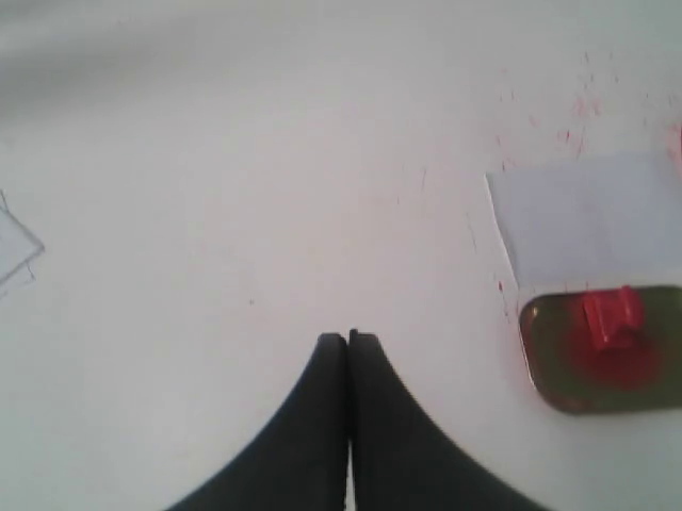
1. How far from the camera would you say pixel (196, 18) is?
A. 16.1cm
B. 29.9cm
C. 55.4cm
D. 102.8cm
C. 55.4cm
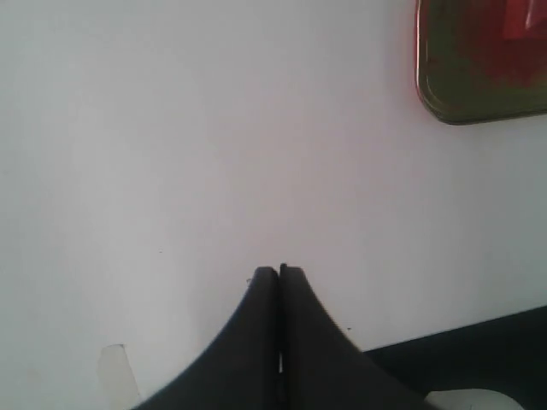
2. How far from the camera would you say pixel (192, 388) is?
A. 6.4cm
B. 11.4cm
A. 6.4cm
